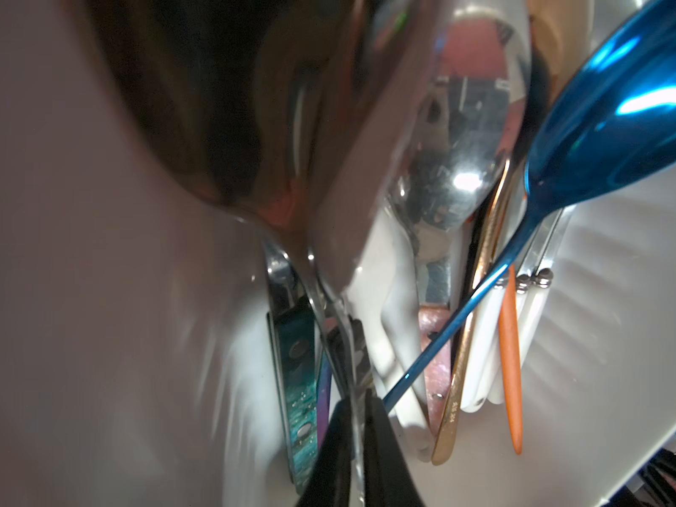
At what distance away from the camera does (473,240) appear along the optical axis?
0.093m

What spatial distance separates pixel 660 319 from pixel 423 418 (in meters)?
0.111

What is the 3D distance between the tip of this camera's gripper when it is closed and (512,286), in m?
0.071

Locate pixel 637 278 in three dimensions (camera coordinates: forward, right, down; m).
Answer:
(0.099, 0.115, 0.009)

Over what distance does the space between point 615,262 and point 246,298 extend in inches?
5.61

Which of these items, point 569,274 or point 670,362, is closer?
point 670,362

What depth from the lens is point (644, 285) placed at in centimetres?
9.8

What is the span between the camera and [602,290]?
0.364ft

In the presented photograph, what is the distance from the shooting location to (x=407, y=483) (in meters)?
0.060

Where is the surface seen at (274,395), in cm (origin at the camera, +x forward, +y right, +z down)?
(12.7, -2.7, 5.8)

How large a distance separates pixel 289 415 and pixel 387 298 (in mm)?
55

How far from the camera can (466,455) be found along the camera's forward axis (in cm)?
16.2

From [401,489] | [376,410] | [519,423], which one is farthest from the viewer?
[519,423]

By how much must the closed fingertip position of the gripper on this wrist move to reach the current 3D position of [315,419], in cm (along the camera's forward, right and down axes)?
(1.8, -1.6, 1.1)

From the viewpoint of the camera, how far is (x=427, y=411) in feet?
0.488

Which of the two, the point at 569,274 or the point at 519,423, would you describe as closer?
the point at 569,274

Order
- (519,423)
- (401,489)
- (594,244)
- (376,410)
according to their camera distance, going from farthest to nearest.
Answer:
(519,423) > (594,244) > (376,410) > (401,489)

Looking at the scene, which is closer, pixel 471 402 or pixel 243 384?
pixel 243 384

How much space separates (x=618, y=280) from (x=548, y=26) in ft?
0.315

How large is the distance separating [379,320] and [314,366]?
1.09 inches

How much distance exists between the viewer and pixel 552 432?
0.141 meters

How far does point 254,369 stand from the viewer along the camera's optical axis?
0.116 meters

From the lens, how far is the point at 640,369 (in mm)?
102

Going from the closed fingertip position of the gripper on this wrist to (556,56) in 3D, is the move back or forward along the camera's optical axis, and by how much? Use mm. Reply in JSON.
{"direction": "back", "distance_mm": 27}

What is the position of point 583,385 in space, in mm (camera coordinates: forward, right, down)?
(124, 115, 58)

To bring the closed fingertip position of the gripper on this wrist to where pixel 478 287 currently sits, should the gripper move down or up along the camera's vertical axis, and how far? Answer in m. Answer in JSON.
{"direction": "up", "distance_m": 0.038}

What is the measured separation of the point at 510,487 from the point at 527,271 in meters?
0.118
